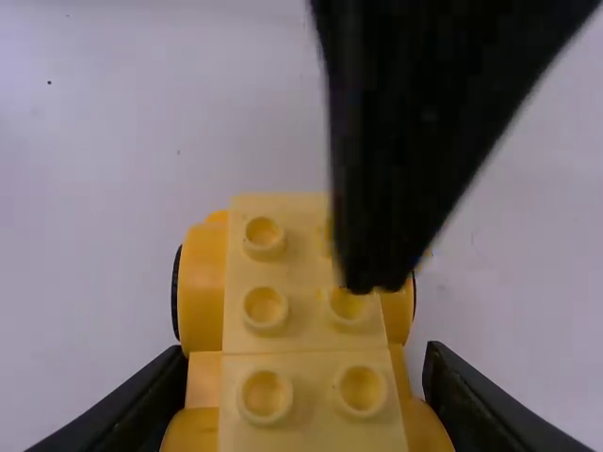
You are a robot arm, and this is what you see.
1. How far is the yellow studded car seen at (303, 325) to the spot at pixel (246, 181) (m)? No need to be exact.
0.09 m.
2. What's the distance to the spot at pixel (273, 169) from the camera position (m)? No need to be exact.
0.15 m.
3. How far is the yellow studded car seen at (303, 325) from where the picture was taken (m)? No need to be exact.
0.07 m.
